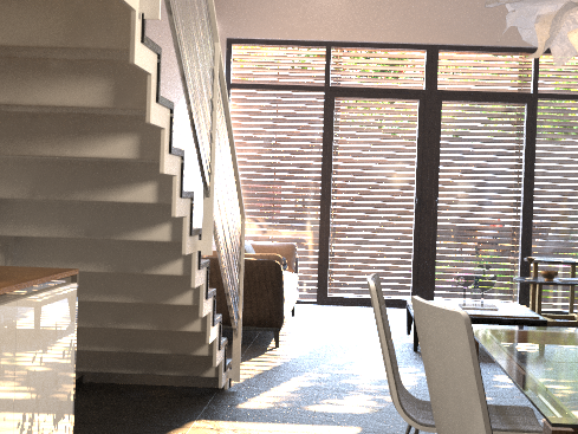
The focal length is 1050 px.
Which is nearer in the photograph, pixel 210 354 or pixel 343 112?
pixel 210 354

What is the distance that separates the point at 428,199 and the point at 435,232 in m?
0.37

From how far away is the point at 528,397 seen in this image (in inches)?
99.7

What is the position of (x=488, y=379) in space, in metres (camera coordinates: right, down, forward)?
(1.35, 1.10, 7.05)

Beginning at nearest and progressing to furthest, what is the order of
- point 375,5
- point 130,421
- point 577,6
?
point 577,6 → point 130,421 → point 375,5

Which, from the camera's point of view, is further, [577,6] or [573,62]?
[573,62]

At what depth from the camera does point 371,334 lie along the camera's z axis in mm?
9211

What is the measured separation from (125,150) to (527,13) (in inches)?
63.6

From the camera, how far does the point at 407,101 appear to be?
11574 millimetres

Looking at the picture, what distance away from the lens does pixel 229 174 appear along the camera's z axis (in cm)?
562

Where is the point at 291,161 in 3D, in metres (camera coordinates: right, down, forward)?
(0.03, -0.62, 11.66)

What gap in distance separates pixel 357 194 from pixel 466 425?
902 centimetres

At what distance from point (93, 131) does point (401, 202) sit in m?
7.81

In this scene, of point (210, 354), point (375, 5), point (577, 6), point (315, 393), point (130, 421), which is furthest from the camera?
point (375, 5)

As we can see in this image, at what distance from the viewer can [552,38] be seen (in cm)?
306

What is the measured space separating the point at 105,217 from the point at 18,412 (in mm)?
1534

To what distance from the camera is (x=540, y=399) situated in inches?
98.9

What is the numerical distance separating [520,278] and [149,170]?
6920mm

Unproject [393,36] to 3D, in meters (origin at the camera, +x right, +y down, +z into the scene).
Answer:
(1.14, -1.97, 11.39)

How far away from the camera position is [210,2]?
15.2ft

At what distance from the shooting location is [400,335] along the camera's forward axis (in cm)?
919

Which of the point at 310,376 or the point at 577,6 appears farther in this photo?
the point at 310,376

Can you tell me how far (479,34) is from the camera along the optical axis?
11339 millimetres
